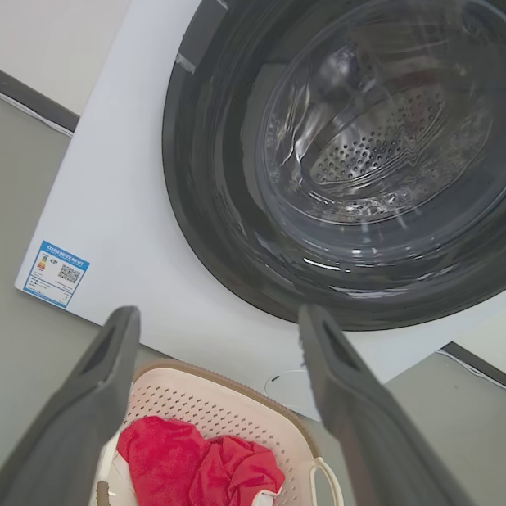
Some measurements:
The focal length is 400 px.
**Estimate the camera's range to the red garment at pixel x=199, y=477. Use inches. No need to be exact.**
20

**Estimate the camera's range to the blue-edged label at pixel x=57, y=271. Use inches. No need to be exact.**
22

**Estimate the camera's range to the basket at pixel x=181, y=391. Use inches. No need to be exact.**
22

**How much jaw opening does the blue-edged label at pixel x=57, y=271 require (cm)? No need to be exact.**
7

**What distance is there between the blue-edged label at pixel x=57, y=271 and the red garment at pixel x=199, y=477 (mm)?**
340

